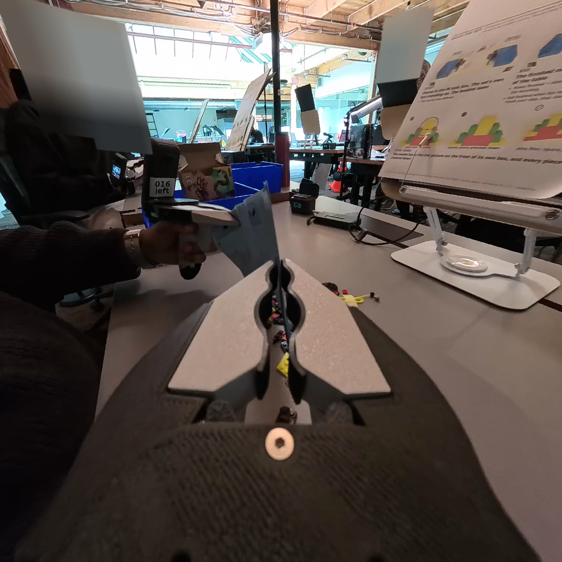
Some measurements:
Question: Which one is deeper in the image, point column 122, row 185 or point column 96, row 359?
Answer: point column 122, row 185

Question: Who's closer to the camera, point column 30, row 391 or point column 101, row 296?
Answer: point column 30, row 391

Question: Camera-wise, point column 172, row 26 or point column 551, row 43, which is closer?
Answer: point column 551, row 43

Question: How far off is point column 101, row 296 from point column 551, row 43? (in mm)
Answer: 2121 mm

Question: Could you estimate how far point column 331, row 188 is from the camera? (in mm)
Answer: 3845 mm

